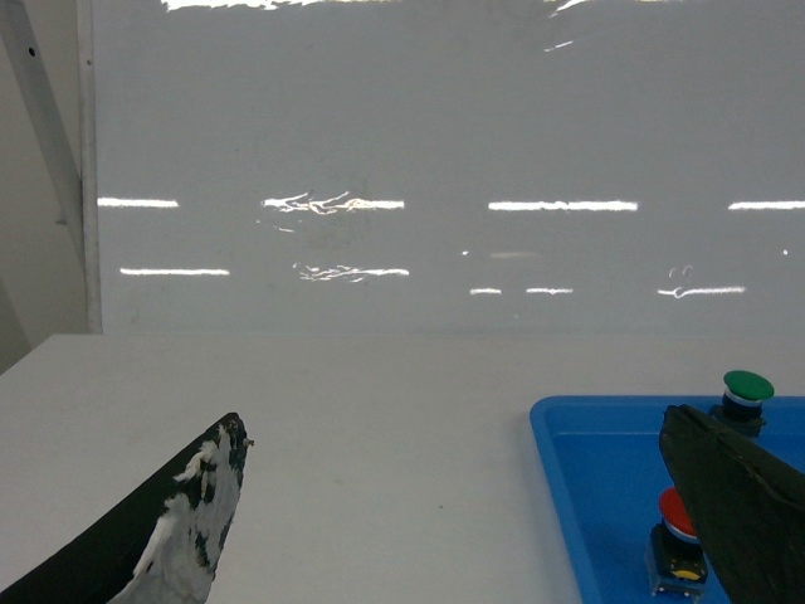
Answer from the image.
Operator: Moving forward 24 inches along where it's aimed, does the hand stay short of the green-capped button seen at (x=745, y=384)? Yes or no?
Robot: no
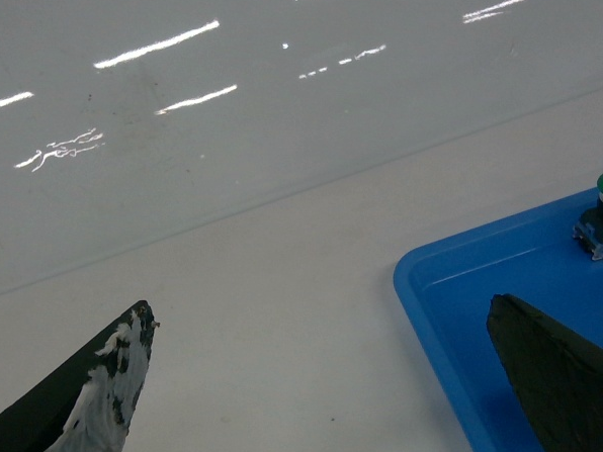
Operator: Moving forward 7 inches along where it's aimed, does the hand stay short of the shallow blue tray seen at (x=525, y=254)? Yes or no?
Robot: yes
